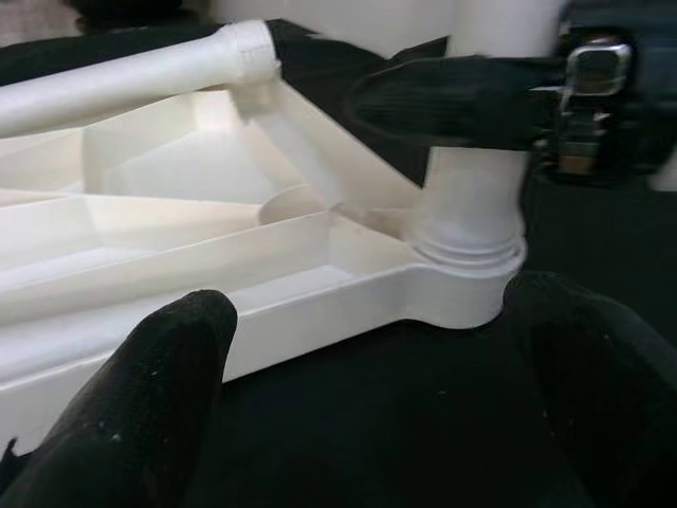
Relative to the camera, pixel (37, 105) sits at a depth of 332 millimetres.
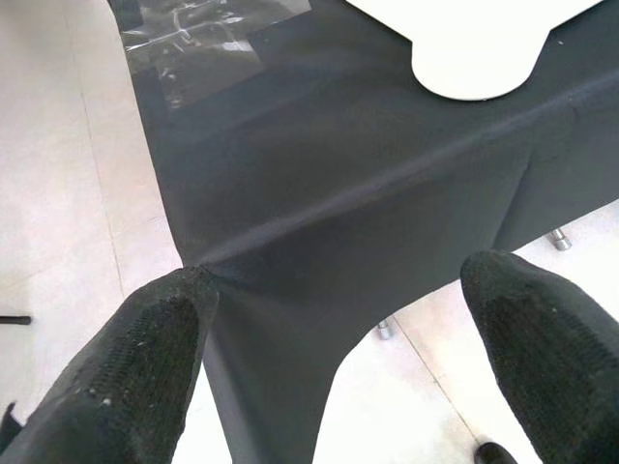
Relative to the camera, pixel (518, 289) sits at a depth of 77 millimetres.
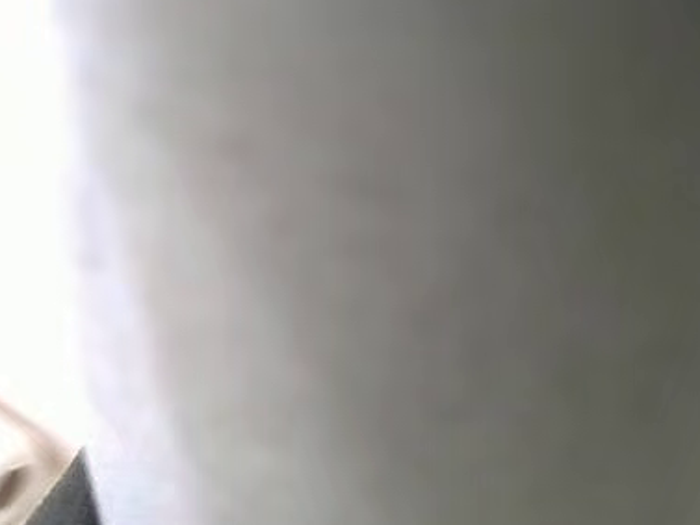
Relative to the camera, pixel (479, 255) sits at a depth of 73 millimetres.
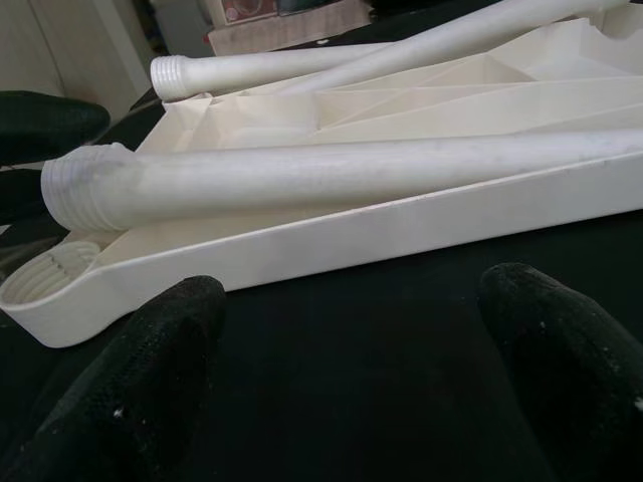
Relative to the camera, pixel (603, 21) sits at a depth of 386 millimetres.
